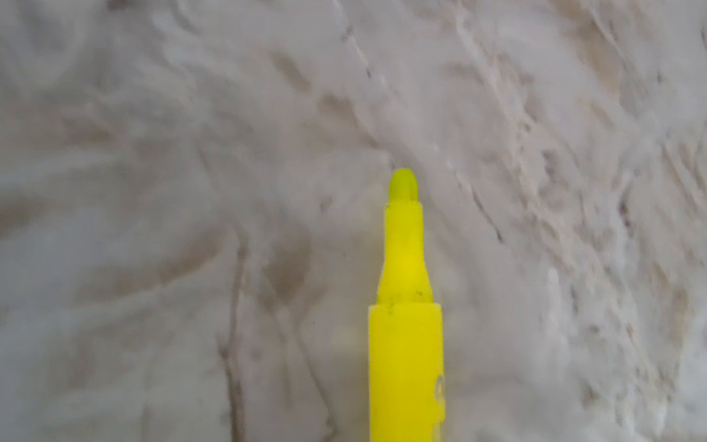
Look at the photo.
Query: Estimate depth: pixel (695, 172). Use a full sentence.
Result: The camera sees pixel (695, 172) at a depth of 4.8 inches.
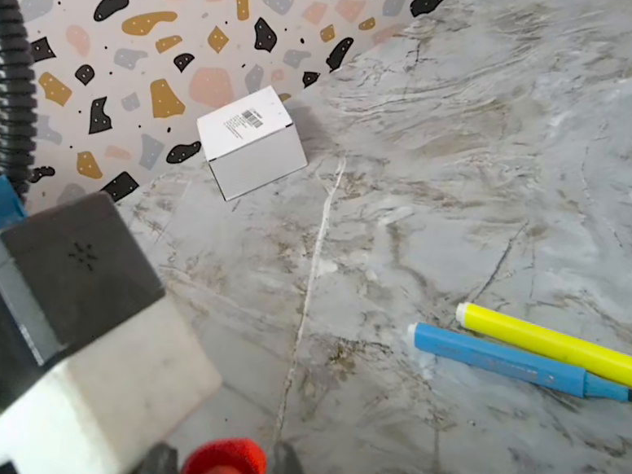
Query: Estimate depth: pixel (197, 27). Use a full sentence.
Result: The camera sees pixel (197, 27) at a depth of 24.8 inches.
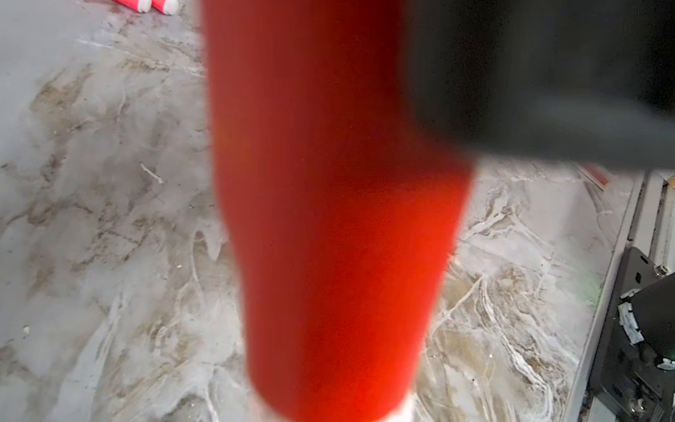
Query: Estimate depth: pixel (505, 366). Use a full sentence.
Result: The camera sees pixel (505, 366) at a depth of 11.9 inches.
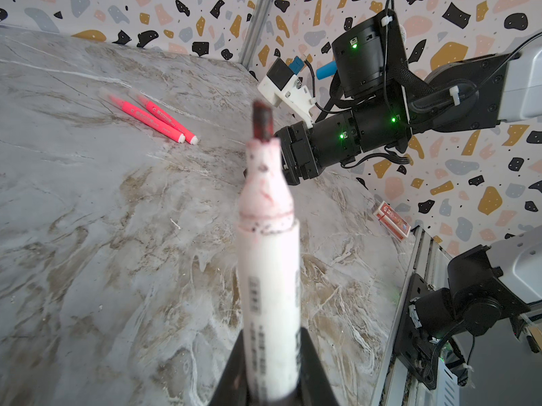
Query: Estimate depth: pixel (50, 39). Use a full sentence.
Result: The camera sees pixel (50, 39) at a depth of 15.6 inches.
